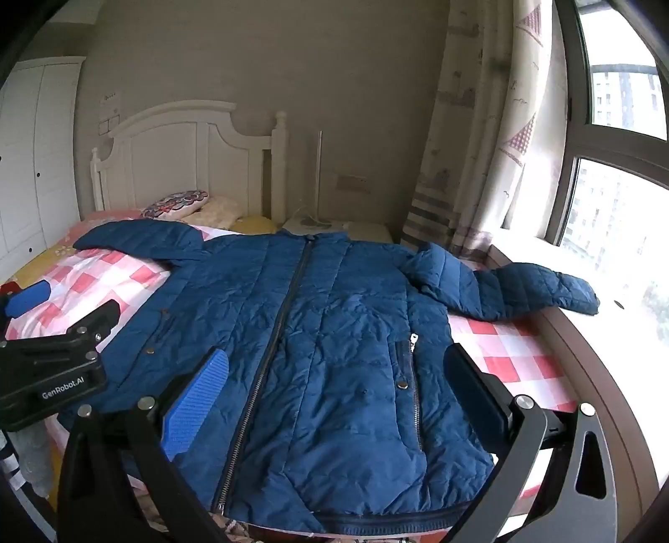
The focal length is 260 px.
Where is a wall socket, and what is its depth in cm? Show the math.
Position in the image: (351, 183)
Edge pixels: (336, 181), (370, 186)
Size in the image = sqrt((370 - 336)^2 + (186 - 181)^2) = 34 px
True size: about 17.4 cm
Distance = focal length * true size / size in the image = 260 * 17.4 / 34 = 133.1 cm
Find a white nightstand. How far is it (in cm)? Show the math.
Position in the image: (358, 230)
Edge pixels: (283, 224), (389, 233)
Size in the image = sqrt((389 - 283)^2 + (233 - 224)^2) = 106 px
True size: about 52.0 cm
Distance = focal length * true size / size in the image = 260 * 52.0 / 106 = 127.5 cm
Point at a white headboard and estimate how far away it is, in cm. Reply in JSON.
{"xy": [170, 148], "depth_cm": 111.1}
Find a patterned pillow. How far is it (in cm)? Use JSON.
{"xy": [175, 206], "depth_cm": 96.2}
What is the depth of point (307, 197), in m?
1.282
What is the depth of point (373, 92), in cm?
101.8
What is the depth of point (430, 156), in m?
0.930
